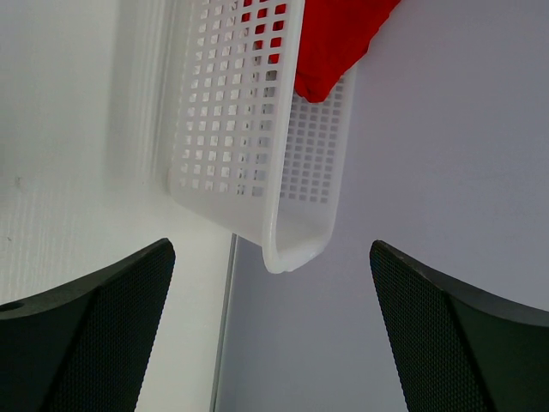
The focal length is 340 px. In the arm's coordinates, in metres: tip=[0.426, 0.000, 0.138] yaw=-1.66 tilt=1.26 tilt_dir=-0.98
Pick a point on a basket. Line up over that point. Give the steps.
Basket: pixel (258, 159)
Going straight down, the gripper lands at: (74, 215)
Gap right in the picture ~ 0.062 m
Gap up in the picture ~ 0.032 m
Picture right, in the arm's axes = (cos(yaw), sin(yaw)) = (cos(-1.66), sin(-1.66)) = (-0.089, -0.996)
Picture up, in the arm's axes = (-sin(yaw), cos(yaw)) = (0.996, -0.089)
Move = gap right * picture right + gap up * picture up = 0.062 * (-0.089, -0.996) + 0.032 * (0.996, -0.089) = (0.026, -0.065) m
Goal = tip + move = (0.426, 0.000) + (0.026, -0.065) = (0.452, -0.065) m
Length of the move = sqrt(0.026**2 + (-0.065)**2) = 0.070 m
Lined up before the move (within 0.02 m)? 0.070 >= 0.02, so no
